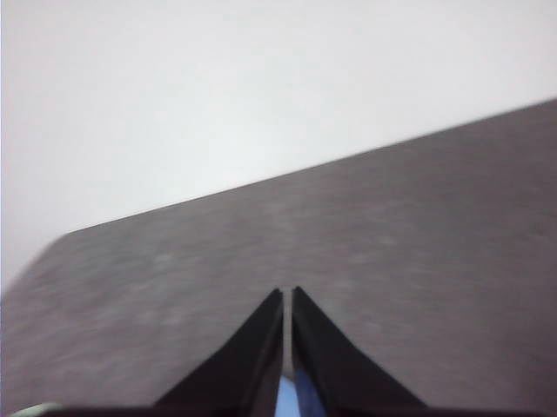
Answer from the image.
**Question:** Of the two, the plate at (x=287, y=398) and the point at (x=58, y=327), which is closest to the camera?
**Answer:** plate at (x=287, y=398)

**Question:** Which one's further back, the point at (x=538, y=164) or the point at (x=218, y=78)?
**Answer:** point at (x=218, y=78)

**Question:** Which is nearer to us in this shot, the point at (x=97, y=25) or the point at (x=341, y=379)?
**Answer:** point at (x=341, y=379)

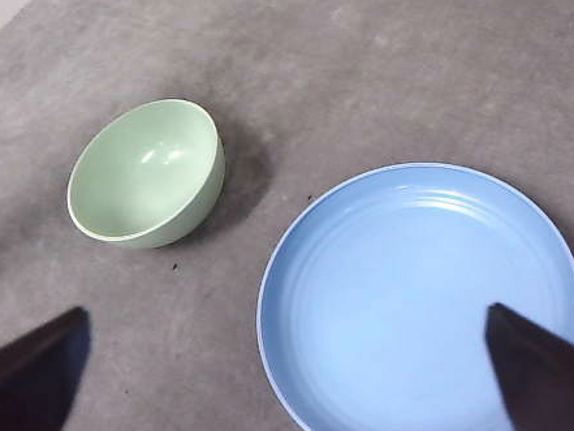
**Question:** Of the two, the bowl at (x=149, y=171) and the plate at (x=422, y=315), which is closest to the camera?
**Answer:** plate

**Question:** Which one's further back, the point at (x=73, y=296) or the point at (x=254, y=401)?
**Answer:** point at (x=73, y=296)

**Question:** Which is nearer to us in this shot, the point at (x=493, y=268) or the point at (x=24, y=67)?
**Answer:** point at (x=493, y=268)

